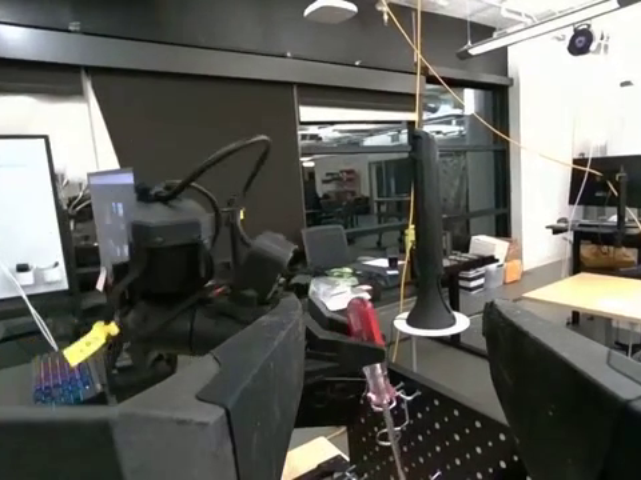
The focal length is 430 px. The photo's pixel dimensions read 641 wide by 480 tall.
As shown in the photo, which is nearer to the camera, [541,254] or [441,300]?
[441,300]

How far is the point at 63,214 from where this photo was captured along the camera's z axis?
2557 mm

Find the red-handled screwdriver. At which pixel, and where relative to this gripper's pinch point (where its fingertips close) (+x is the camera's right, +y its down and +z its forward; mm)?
[365,332], offset (20, 61, 263)

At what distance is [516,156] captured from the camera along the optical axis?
5193mm

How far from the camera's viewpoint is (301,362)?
0.096m

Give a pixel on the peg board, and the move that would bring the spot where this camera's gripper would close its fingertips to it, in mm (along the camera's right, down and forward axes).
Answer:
(449, 447), offset (103, 179, 292)

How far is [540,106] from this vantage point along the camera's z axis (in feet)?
16.602

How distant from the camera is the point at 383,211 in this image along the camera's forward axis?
4.283m

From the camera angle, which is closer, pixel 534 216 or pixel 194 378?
pixel 194 378

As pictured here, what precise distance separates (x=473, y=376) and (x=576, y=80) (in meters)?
4.056

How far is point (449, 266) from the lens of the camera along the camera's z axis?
292.7 cm

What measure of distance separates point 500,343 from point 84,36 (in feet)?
11.396

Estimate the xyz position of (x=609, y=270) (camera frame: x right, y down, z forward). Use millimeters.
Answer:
(2248, 234, 3164)

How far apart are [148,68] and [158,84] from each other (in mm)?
128

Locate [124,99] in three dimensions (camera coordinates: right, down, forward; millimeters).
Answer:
(-1348, -977, 3106)

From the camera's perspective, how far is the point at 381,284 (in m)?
2.698

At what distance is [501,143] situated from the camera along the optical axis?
17.681 feet

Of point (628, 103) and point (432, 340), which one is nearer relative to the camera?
point (432, 340)

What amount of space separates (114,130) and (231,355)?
11.227 ft
